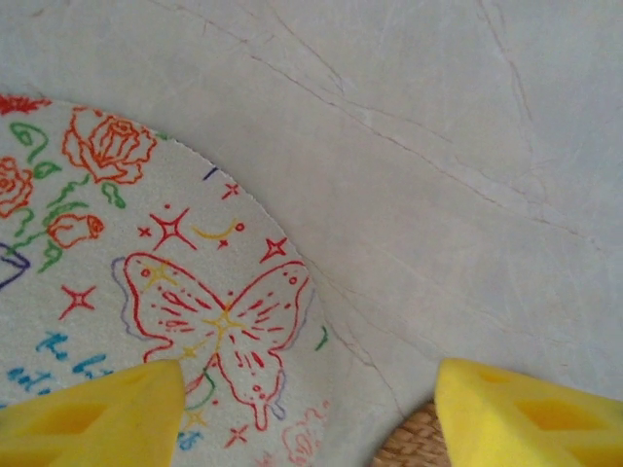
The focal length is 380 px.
Note to self: check how much farther the drawn coaster located at (146, 272) is from the camera than pixel (592, 427). (in inches)
=> ~1.7 inches
If I'm looking through this camera, how far away is pixel (534, 418)? (in inches)
=> ~2.8 inches
Distance from camera to pixel (535, 333) minus distance to pixel (164, 192): what is it? (in inches)
=> ~1.8 inches
How far does the camera sit from pixel (569, 189)? (in inches)
=> ~5.4 inches
Is pixel (186, 333) nearer to the camera than pixel (502, 333), or the other way round?
=> pixel (186, 333)
